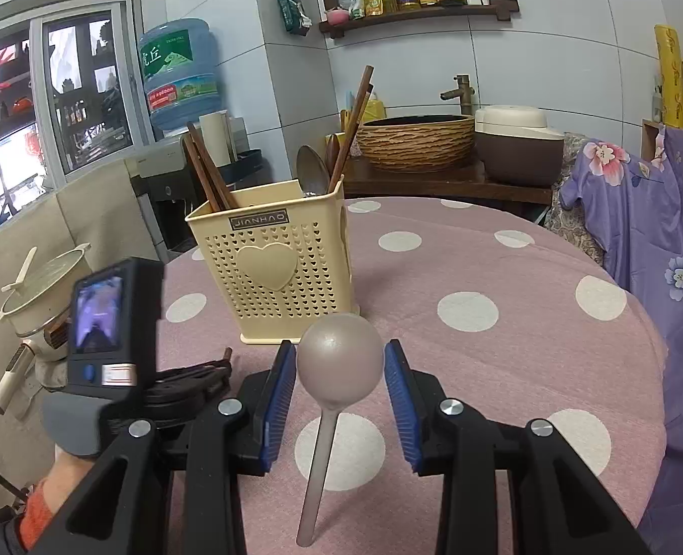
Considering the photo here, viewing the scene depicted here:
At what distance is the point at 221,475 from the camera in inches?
2.05

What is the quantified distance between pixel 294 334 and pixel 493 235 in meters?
0.344

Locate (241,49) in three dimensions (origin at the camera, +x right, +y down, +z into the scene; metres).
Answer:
(-0.337, -0.770, 0.795)

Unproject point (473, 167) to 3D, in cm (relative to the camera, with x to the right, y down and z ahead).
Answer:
(39.0, -32.2, 81.1)

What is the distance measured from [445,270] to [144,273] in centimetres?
34.9

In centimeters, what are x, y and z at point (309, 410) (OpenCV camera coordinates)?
(-2.8, 11.5, 24.8)

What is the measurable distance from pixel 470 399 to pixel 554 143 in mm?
630

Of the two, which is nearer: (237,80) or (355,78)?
(237,80)

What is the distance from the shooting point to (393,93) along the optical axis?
1.059 meters

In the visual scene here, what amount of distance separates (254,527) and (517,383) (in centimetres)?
24.2

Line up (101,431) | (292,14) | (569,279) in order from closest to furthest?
1. (101,431)
2. (569,279)
3. (292,14)

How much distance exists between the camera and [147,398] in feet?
0.431

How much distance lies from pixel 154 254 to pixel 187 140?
3.204 feet

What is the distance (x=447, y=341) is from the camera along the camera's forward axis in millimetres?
291

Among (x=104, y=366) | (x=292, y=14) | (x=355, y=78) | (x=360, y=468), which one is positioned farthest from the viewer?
(x=355, y=78)

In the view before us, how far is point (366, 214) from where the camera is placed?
2.008 feet

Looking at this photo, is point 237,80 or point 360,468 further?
point 237,80

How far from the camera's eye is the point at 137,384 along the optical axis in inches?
4.95

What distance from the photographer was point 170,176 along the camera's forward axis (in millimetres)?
851

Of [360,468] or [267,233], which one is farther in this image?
[267,233]

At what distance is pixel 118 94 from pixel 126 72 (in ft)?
0.313

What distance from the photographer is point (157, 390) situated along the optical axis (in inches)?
5.53

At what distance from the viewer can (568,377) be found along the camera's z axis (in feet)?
0.706
